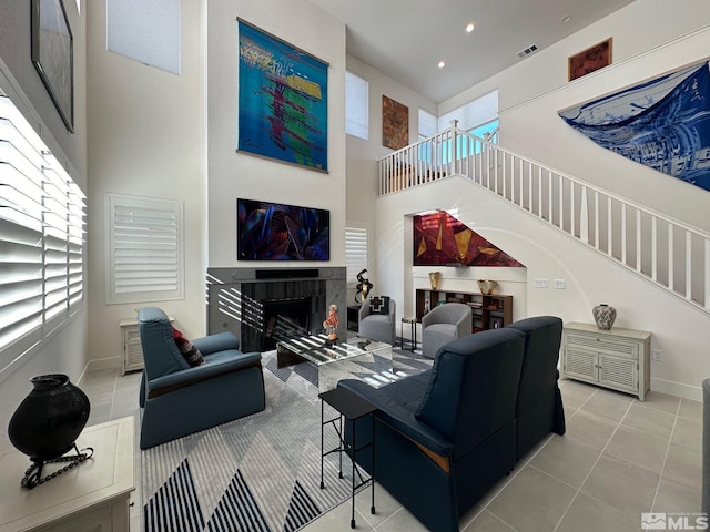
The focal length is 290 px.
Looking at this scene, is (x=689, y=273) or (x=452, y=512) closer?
(x=452, y=512)

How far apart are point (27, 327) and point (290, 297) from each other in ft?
10.9

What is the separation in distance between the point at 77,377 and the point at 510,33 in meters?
8.35

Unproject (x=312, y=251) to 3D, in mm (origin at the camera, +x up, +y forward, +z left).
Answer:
(261, 5074, 744)

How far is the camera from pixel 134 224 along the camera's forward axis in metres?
3.99

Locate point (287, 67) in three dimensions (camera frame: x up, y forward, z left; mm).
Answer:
(3260, 4770, 1099)

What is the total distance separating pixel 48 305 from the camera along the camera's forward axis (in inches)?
74.8

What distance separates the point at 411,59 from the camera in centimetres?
628

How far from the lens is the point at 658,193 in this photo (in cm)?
415

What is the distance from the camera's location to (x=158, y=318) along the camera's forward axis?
2270 millimetres

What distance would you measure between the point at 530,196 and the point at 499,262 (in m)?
1.20

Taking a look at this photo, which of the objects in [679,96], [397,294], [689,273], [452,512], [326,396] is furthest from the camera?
[397,294]

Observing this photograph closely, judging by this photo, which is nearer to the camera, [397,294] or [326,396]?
[326,396]

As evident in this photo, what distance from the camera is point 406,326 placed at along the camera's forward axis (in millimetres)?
6023

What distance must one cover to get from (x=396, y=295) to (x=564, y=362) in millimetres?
3386

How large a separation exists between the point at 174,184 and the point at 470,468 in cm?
484

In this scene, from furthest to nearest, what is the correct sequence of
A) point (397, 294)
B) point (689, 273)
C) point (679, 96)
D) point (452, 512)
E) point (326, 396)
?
point (397, 294)
point (679, 96)
point (689, 273)
point (326, 396)
point (452, 512)

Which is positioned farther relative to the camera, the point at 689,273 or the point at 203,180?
the point at 203,180

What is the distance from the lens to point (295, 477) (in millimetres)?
1962

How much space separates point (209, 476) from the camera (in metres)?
1.97

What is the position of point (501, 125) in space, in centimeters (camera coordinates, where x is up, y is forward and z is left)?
(298, 620, -313)

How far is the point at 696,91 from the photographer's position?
3809 mm

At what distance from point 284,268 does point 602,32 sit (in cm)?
657
